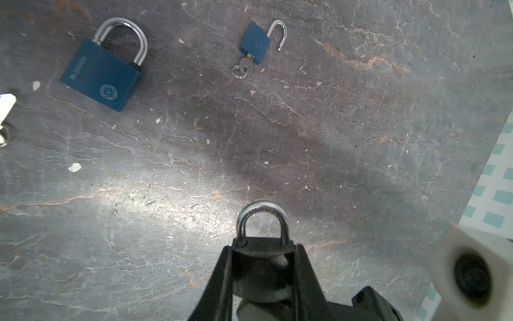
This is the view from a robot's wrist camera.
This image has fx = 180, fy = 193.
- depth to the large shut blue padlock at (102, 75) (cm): 13.2
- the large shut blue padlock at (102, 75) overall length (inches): 2.5
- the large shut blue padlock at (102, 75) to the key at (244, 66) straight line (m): 0.114
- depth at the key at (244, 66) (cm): 17.9
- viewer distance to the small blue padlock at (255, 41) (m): 0.174
